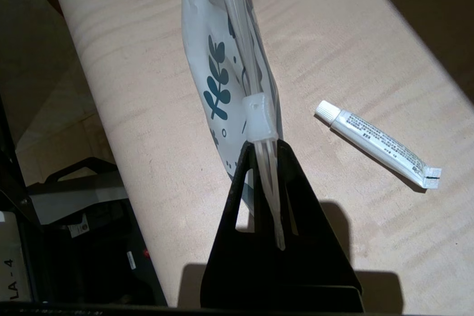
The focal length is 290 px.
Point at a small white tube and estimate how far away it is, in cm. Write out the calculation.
Location: (362, 133)
Edges: (317, 106), (438, 183)
Size in the image = √((438 - 317)² + (183 - 106)²) = 143 px
Real size ≈ 7.8 cm
Depth = focal length · real size / size in the image = 290 · 7.8 / 143 = 15.8 cm
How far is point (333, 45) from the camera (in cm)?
19.3
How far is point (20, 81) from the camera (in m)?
1.220
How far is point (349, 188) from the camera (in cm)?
16.5
